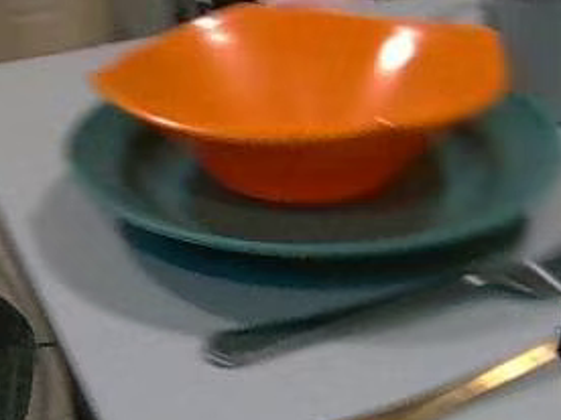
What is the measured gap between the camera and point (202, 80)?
42.6 centimetres

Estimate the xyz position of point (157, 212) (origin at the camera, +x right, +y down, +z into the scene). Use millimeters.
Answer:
(-55, 1, 365)

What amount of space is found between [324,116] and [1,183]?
0.17 meters

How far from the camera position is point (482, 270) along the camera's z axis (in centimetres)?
33.3

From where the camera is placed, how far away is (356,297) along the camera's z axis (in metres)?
0.32

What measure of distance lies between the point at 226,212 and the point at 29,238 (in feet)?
0.30

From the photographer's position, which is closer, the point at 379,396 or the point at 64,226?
the point at 379,396

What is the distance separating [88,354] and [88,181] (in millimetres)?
86

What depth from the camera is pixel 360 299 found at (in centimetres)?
31.8

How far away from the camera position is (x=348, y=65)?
43.0cm

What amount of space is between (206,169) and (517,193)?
0.14m

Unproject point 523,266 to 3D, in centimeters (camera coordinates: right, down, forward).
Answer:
(9.8, 2.3, 33.7)

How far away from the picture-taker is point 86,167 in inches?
14.69

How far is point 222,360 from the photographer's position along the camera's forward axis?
0.967 feet

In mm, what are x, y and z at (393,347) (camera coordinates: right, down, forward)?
(41, 50, 300)

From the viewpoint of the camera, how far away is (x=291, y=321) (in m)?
0.31

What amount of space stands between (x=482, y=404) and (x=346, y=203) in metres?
0.13

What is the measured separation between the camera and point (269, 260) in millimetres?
349

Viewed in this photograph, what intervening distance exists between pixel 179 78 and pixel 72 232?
0.10 m
